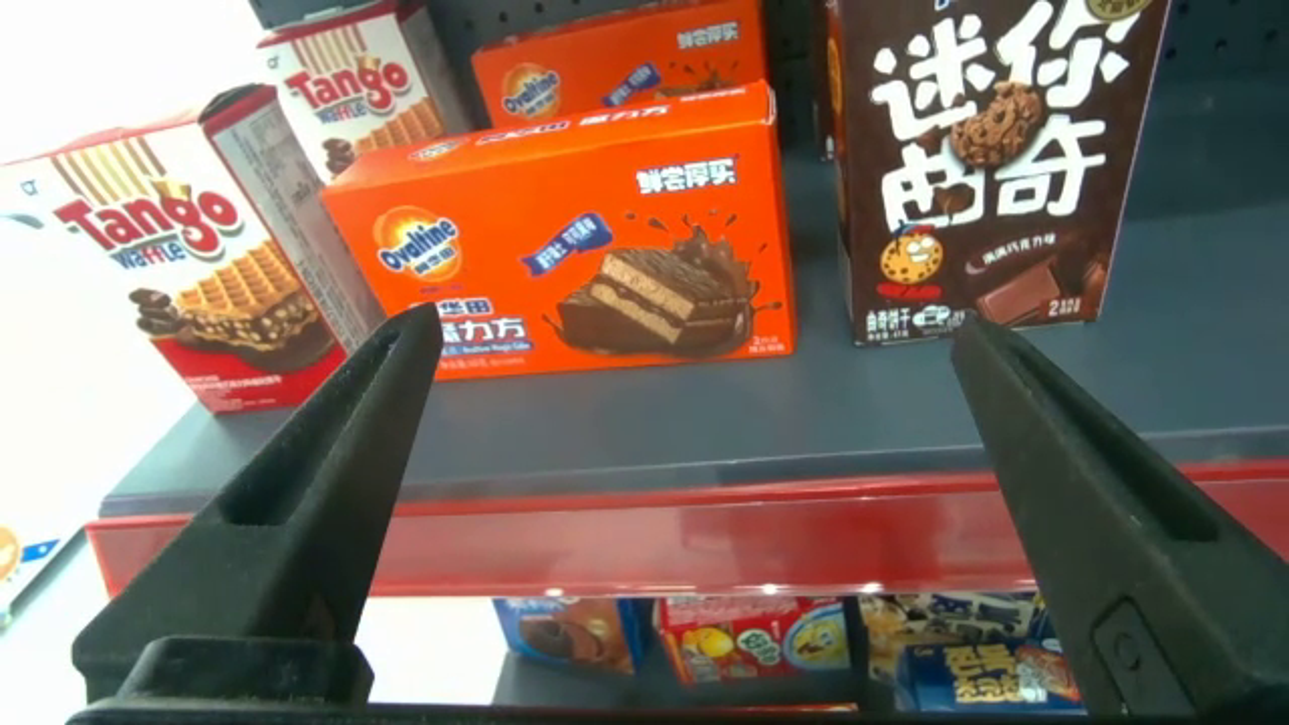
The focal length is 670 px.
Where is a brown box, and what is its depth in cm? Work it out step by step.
Pixel: (991, 93)
Edges: (838, 172), (1128, 172)
Size in pixels = 1128 - 838 = 290 px
Physical size ≈ 9.2 cm
Distance from the camera = focal length * physical size / size in pixels = 670 * 9.2 / 290 = 21.3 cm
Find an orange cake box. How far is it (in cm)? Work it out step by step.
Pixel: (585, 230)
Edges: (357, 259), (784, 217)
Size in pixels = sqrt((784 - 357)^2 + (259 - 217)^2) = 429 px
Physical size ≈ 17.5 cm
Distance from the camera = focal length * physical size / size in pixels = 670 * 17.5 / 429 = 27.3 cm
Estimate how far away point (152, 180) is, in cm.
24.2
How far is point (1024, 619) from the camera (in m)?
0.441
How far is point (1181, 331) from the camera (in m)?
0.235
